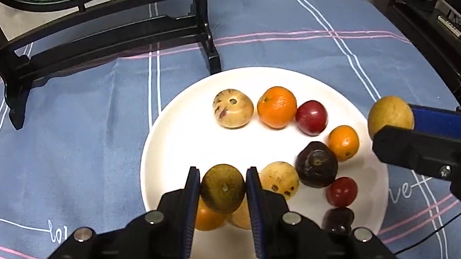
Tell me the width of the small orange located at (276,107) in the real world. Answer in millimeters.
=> I'd estimate 42 millimeters.
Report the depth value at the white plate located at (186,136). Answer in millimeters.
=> It's about 254 millimeters away.
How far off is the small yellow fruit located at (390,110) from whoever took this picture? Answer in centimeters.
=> It's roughly 9 centimeters from the lens.
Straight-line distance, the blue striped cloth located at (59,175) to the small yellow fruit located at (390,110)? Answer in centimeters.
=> approx 32 centimeters
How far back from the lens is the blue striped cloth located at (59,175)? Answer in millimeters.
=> 232 millimeters, roughly.
